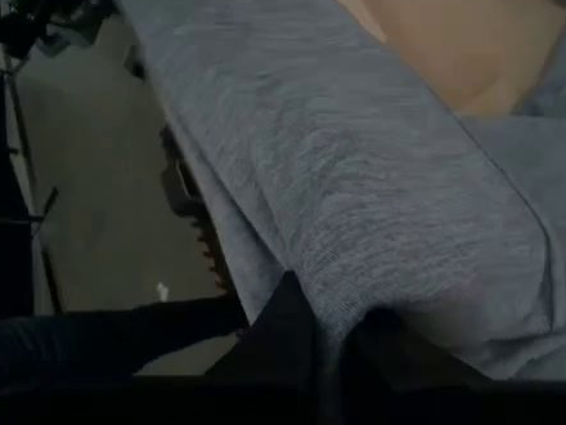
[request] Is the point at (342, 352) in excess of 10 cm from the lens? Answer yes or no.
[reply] No.
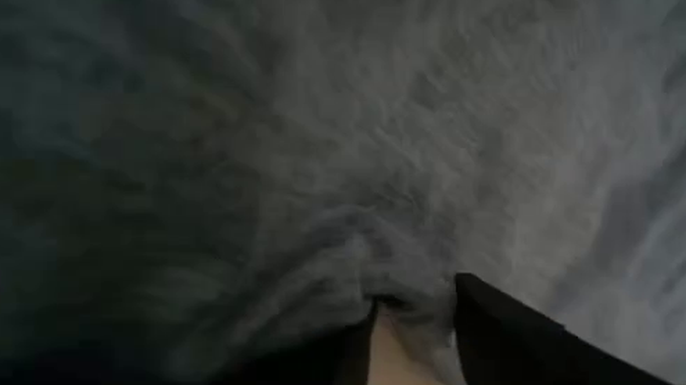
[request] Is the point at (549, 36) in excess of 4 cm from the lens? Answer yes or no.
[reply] Yes.
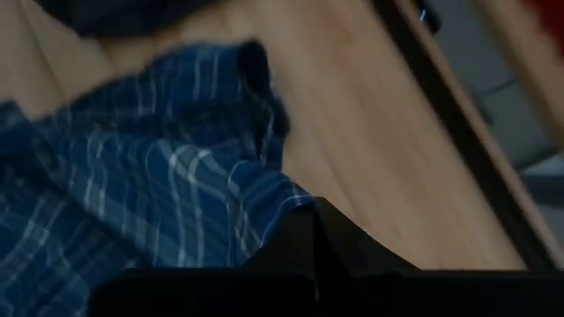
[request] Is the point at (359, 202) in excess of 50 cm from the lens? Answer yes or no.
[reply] No.
